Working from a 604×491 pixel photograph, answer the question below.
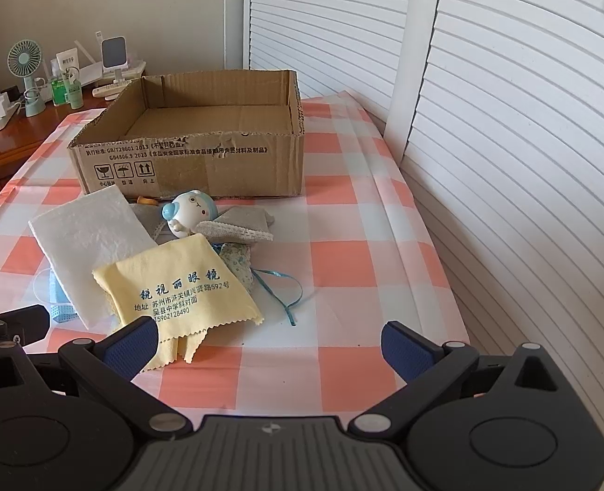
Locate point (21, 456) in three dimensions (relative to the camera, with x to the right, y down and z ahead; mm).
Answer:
(-44, 35, 34)

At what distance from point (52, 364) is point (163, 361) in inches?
6.75

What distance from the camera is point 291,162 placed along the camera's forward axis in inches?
13.41

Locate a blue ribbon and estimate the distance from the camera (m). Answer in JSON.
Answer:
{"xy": [283, 290], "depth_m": 0.288}

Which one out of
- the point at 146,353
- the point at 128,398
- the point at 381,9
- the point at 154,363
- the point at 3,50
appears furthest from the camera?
the point at 3,50

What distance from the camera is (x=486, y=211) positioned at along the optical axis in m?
0.40

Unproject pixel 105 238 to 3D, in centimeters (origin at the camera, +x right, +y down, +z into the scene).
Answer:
(-17.0, -0.6, 26.8)

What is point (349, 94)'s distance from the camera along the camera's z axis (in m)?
0.64

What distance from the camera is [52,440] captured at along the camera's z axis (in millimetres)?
41

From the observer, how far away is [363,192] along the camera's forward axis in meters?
0.39

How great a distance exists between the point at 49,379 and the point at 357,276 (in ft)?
0.86

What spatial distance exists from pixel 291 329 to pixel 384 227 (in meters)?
0.15

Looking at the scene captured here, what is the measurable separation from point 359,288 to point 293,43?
0.71 meters

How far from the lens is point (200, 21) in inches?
36.06

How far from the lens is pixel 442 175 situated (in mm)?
447

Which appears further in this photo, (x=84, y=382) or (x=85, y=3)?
(x=85, y=3)

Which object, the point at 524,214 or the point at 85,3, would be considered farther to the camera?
the point at 85,3

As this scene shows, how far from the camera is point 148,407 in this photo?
5.8cm
